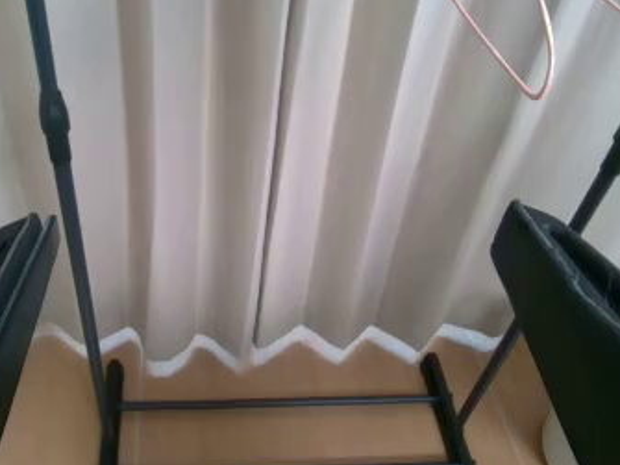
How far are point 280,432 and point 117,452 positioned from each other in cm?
35.7

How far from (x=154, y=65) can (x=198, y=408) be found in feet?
2.566

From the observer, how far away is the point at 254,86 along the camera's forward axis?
0.952 meters

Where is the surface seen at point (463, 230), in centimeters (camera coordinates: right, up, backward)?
(30.0, 0.3, -126.1)

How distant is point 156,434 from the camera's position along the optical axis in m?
1.275

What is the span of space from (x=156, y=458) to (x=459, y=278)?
769mm

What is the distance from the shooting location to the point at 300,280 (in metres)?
1.353

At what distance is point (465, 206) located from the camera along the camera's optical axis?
1224mm

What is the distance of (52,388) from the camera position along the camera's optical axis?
131.9cm

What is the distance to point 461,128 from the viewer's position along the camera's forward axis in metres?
1.126

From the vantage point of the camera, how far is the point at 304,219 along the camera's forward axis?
1.210 meters

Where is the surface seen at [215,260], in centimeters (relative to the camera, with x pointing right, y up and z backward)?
(-20.4, -5.9, -127.0)

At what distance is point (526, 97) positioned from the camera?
3.477 feet

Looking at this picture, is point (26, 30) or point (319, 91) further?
point (319, 91)

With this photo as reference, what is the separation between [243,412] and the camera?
134.7 centimetres

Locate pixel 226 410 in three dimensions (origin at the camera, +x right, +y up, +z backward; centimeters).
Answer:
(-19.2, -40.3, -134.3)

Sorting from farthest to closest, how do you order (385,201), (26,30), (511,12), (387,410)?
(387,410), (385,201), (511,12), (26,30)

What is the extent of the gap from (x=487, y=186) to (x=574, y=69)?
0.239 meters

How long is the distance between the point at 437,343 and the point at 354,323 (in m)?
0.258

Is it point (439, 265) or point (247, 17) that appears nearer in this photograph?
point (247, 17)

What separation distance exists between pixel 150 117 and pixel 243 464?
0.751 metres

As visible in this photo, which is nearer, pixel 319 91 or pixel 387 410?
pixel 319 91

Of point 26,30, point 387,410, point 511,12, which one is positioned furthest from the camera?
point 387,410
